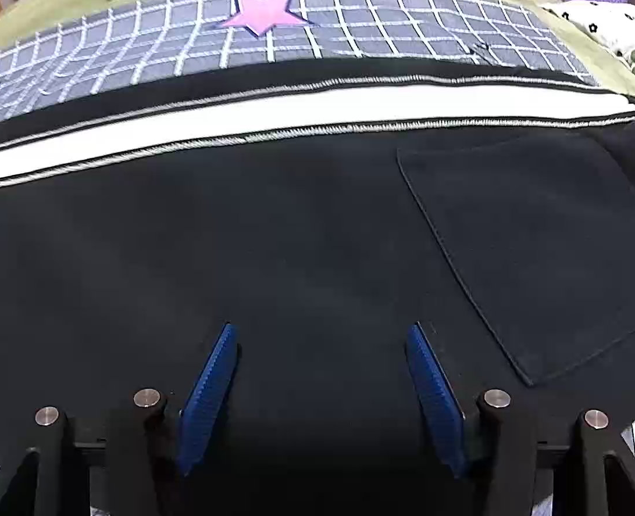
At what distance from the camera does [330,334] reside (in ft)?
0.480

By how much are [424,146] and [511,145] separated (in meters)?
0.066

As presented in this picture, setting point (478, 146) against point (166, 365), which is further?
point (478, 146)

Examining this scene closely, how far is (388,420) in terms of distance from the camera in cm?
12.5

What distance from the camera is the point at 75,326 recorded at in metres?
0.141

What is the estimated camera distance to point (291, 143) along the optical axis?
0.659 feet

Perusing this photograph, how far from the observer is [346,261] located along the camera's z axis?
0.165 metres

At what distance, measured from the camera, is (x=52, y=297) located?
146 millimetres

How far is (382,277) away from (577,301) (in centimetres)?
10.6

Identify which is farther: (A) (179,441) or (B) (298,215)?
(B) (298,215)

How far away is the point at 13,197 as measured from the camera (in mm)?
172

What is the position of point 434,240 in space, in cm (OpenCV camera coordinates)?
(5.7, -0.8, 16.9)

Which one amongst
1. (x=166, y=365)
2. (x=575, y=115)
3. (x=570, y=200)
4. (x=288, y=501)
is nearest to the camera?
(x=288, y=501)

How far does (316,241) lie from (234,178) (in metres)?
0.059

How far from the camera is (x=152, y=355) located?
0.455ft

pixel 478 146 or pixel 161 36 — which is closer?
pixel 478 146

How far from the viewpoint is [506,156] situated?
0.201m

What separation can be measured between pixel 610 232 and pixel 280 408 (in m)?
0.213

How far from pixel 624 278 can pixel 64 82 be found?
1.678ft

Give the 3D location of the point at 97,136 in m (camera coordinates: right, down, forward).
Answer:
(-0.147, -0.078, 0.197)

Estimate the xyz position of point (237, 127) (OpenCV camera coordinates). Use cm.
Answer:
(-4.9, -7.9, 20.5)

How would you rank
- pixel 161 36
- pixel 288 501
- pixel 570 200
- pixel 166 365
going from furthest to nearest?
pixel 161 36
pixel 570 200
pixel 166 365
pixel 288 501

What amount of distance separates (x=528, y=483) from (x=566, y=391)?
11.1cm
